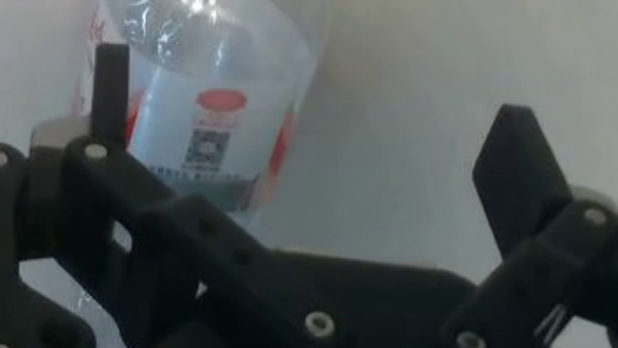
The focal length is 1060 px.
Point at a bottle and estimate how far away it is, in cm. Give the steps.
Position in the image: (215, 39)
Edges: (99, 1), (322, 13)
Span in pixels = √((322 − 99)² + (13 − 1)²) = 223 px
Actual span ≈ 6.3 cm
Depth = focal length × actual span ÷ span in pixels = 1060 × 6.3 ÷ 223 = 29.9 cm
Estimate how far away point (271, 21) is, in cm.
28.4
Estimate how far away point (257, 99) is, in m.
0.292
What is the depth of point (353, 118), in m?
0.373
